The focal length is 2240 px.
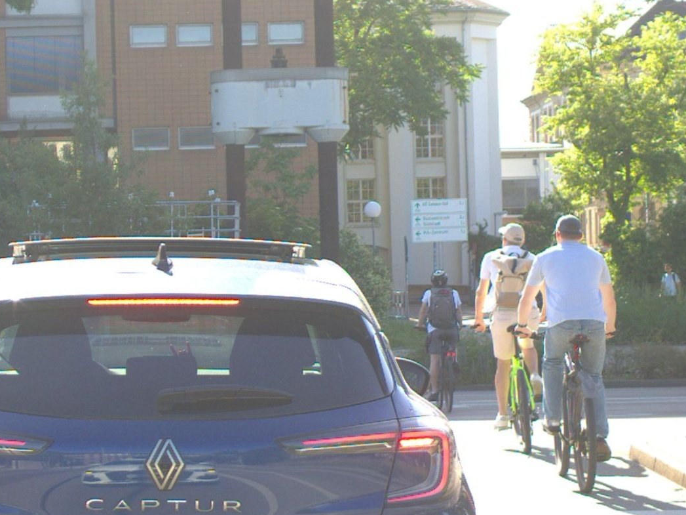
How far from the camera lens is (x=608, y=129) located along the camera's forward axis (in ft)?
256

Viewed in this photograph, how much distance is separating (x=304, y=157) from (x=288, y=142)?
757 mm

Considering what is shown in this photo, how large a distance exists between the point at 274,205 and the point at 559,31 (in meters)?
18.8

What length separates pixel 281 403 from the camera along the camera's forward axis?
5.67 metres

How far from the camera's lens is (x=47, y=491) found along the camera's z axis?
220 inches

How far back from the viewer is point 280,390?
228 inches

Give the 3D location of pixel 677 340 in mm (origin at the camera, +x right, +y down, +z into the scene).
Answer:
(6009, 1470, 40582)

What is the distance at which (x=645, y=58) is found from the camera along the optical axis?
79165 mm

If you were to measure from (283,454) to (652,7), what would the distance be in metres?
65.1

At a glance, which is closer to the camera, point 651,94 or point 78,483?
point 78,483

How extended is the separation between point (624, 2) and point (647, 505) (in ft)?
195

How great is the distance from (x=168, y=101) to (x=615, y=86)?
15.7 m

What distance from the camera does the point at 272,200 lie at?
63.9m

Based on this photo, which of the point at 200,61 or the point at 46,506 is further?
the point at 200,61

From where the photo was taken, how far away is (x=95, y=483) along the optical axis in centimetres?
560

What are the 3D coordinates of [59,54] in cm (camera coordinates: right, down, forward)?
(-1002, -712, 7931)

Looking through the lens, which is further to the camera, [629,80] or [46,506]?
[629,80]

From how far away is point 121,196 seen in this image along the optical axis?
135 feet

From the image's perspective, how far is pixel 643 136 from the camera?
75818 millimetres

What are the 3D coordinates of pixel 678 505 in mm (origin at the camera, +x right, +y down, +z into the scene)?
(2103, 1546, 14174)

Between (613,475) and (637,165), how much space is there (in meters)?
62.9
